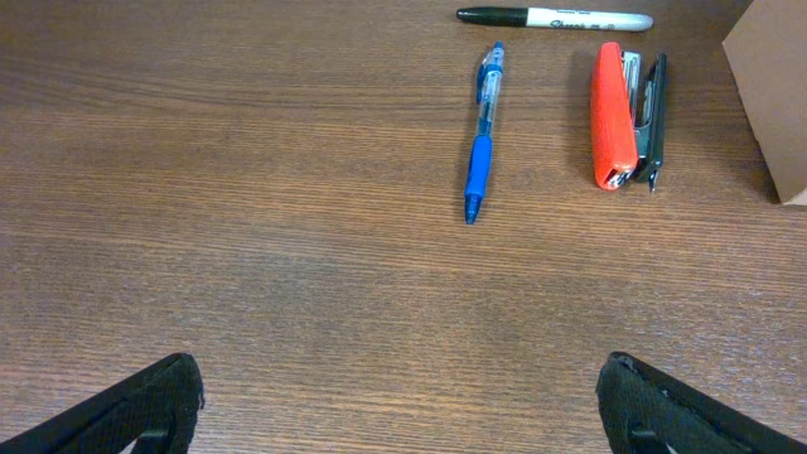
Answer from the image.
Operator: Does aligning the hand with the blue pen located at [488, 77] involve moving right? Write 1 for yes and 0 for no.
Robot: 1
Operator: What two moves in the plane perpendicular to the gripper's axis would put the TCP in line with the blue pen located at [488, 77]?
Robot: 55 mm right, then 43 mm up
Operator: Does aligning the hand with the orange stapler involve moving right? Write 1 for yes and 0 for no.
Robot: 1
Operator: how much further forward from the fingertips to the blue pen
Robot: 213 mm
